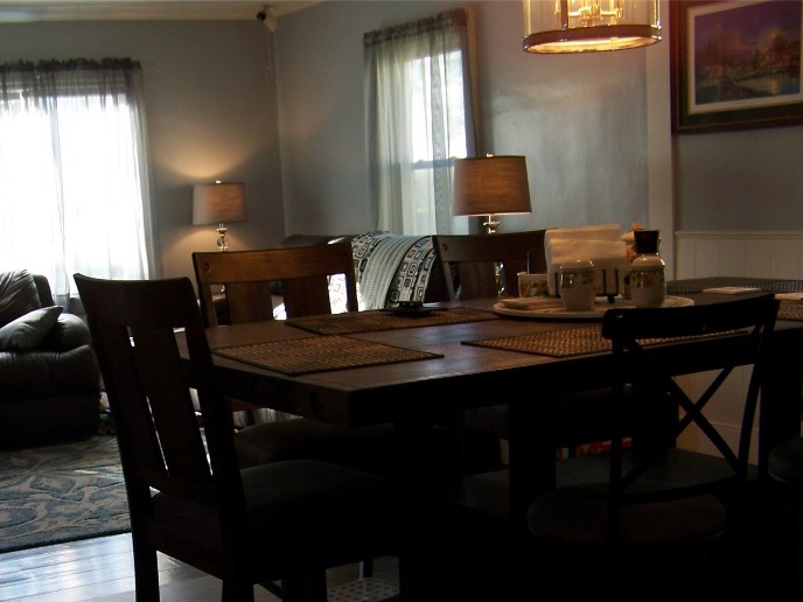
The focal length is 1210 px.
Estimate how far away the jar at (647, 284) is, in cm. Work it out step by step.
Opposite edges: (647, 254), (647, 308)
Actual size: about 12.4 cm
Apparent size = 308 - 254 = 54 px
Depth = focal length * actual size / apparent size = 1210 * 12.4 / 54 = 277.9 cm
